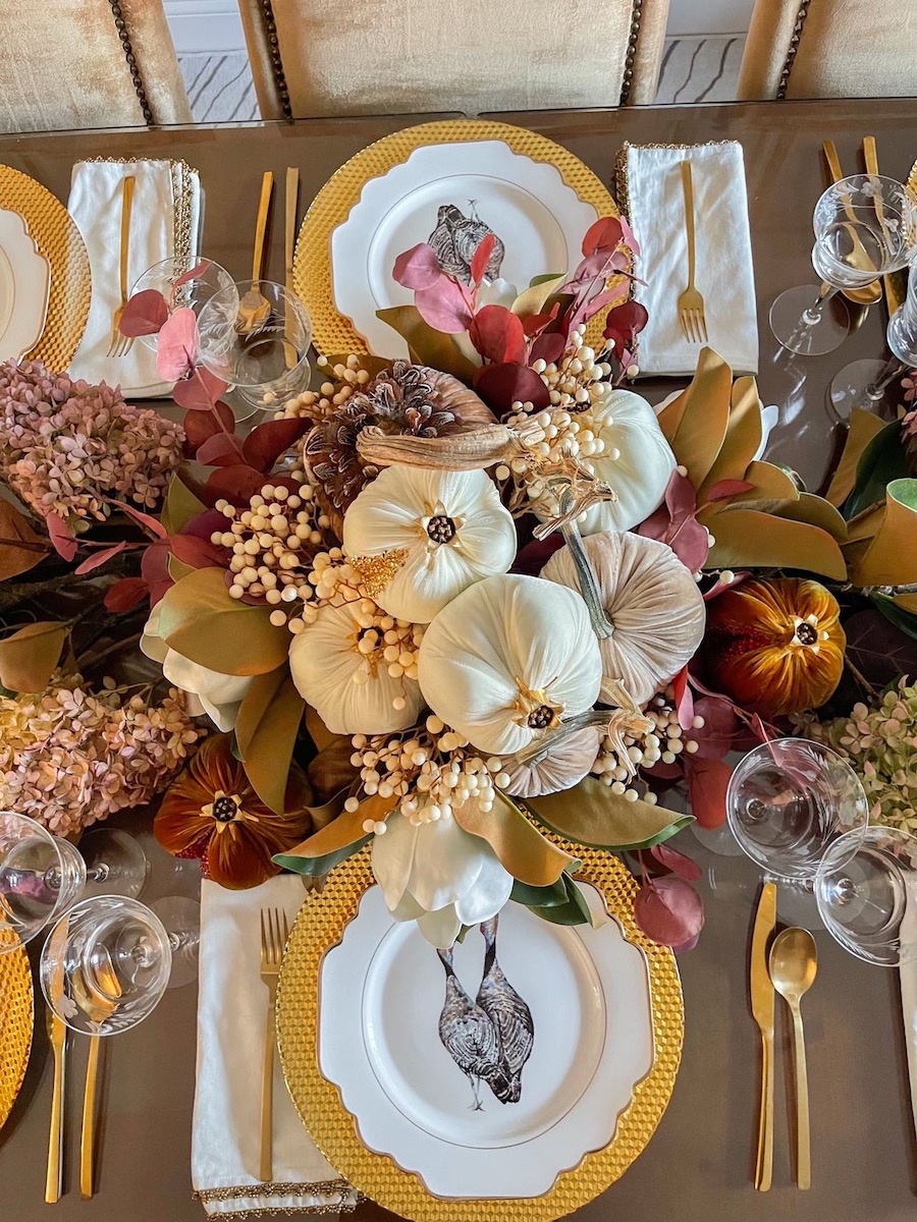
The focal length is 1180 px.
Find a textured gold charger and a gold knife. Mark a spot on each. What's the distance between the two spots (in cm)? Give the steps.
Textured gold charger: pixel (379, 165), depth ≈ 114.8 cm
Gold knife: pixel (766, 1026), depth ≈ 93.7 cm
Offset across the image ≈ 82.8 cm
Depth offset = 114.8 - 93.7 = 21.1 cm
Total distance = sqrt(offset across the image^2 + depth offset^2) = sqrt(82.8^2 + 21.1^2) = 85.4 cm
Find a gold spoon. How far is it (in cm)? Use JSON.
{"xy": [793, 990], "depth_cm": 94.4}
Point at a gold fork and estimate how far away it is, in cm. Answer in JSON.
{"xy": [271, 984], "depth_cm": 95.0}
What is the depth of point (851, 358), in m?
1.097
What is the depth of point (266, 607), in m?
0.769
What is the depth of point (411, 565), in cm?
68.9
